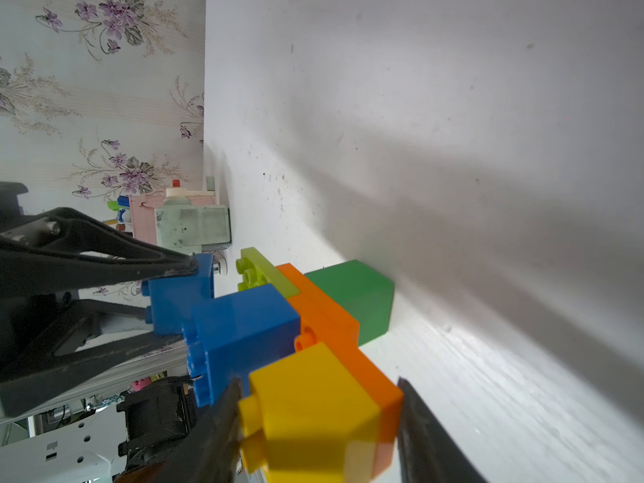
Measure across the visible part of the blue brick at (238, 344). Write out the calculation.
True size ≈ 4.2 cm
Edges: (187, 357), (299, 329)
Size in the image = √((299 − 187)² + (357 − 329)²) = 115 px
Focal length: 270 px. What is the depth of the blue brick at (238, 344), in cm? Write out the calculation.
Distance from the camera = focal length × true size / size in the image = 270 × 4.2 / 115 = 9.9 cm
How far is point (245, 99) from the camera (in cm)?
29.1
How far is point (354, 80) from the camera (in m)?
0.155
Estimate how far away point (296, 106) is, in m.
0.208
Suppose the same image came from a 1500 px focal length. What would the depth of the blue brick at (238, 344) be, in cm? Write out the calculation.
Distance from the camera = focal length × true size / size in the image = 1500 × 4.2 / 115 = 54.8 cm
